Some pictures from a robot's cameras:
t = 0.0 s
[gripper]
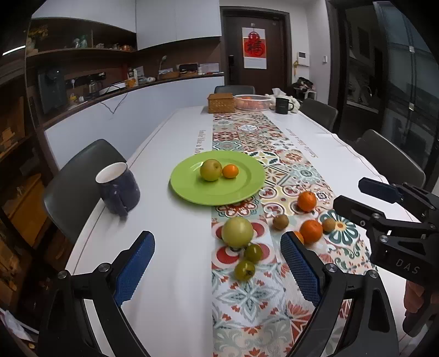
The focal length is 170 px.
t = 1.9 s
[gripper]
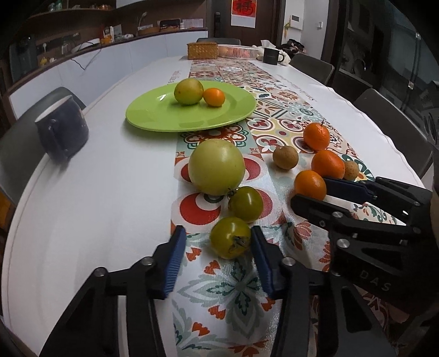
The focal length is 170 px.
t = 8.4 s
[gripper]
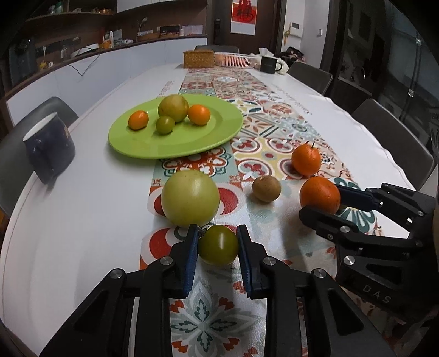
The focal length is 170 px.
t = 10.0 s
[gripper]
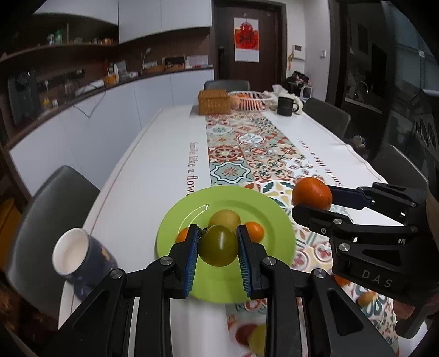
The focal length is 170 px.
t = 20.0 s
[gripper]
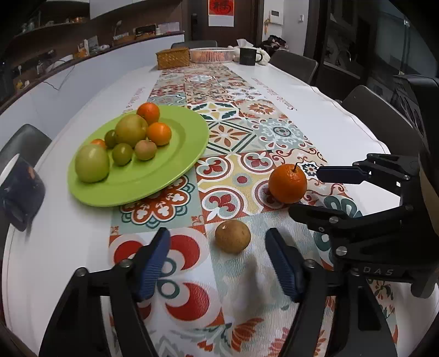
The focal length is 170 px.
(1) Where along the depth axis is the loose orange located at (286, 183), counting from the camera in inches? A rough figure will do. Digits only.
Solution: 6
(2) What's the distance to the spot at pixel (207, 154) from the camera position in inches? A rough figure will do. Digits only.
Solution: 9
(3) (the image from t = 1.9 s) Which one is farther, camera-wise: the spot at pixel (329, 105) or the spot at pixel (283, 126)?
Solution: spot at pixel (329, 105)
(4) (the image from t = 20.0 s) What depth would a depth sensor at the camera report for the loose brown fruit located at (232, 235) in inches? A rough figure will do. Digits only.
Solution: 5
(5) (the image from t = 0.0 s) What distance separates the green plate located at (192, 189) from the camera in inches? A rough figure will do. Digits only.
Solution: 14
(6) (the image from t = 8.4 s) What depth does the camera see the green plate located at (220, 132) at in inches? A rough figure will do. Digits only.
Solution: 9
